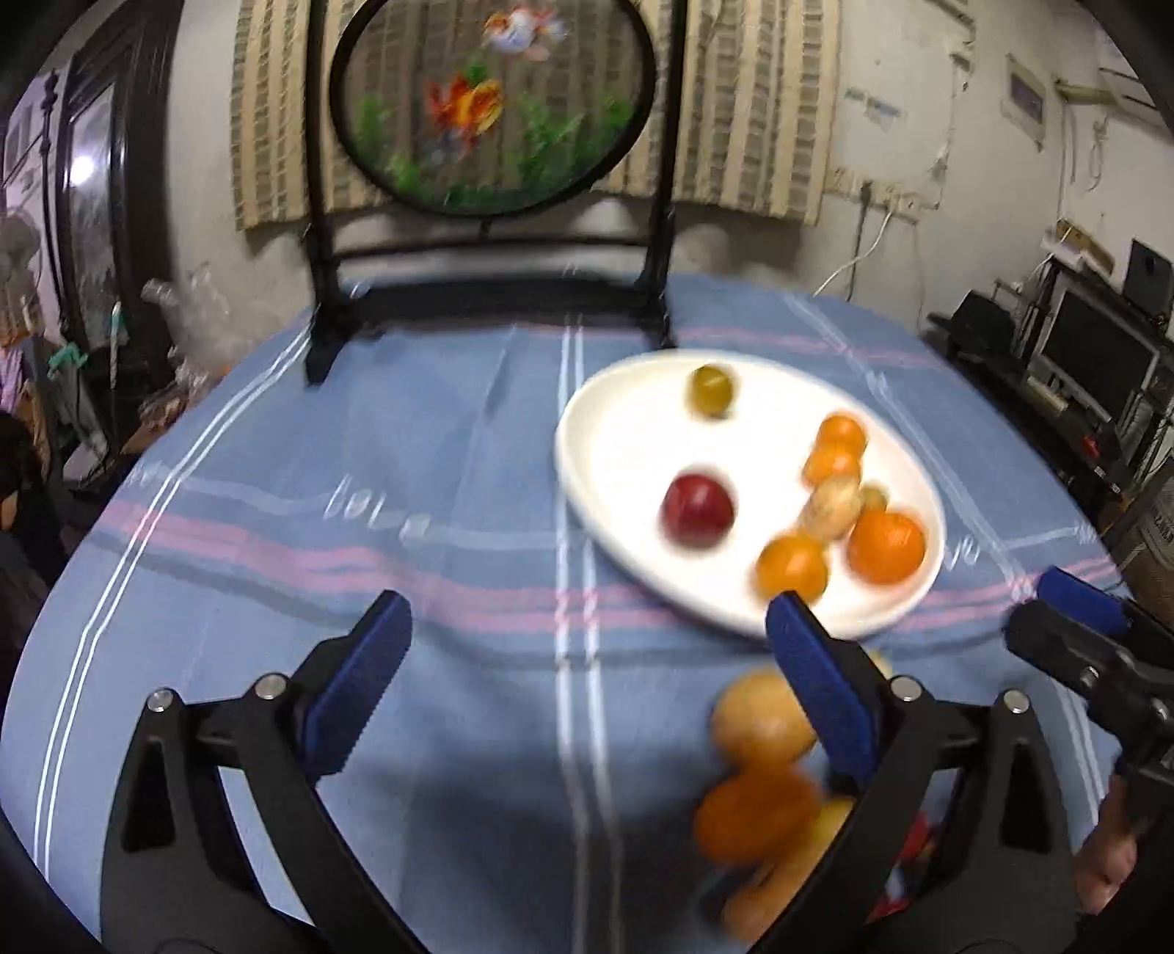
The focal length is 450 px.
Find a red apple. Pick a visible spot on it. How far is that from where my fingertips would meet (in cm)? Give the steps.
Where the fingertips would meet: at (585, 583), depth ≈ 13.1 cm
Red apple: at (698, 508), depth ≈ 21.4 cm
Ahead = object depth − fingertip depth = 21.4 − 13.1 = 8.3 cm
Right of the fingertips ≈ 5.5 cm
Down from the fingertips ≈ -1.4 cm
Distance = √(ahead² + right² + down²) = √(8.3² + 5.5² + (-1.4)²) = 10.1 cm
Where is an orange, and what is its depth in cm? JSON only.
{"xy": [886, 544], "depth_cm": 19.6}
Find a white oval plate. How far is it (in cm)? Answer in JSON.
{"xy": [629, 432], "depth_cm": 30.4}
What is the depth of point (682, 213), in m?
0.938
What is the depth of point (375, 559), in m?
0.208
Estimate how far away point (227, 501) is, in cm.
23.1
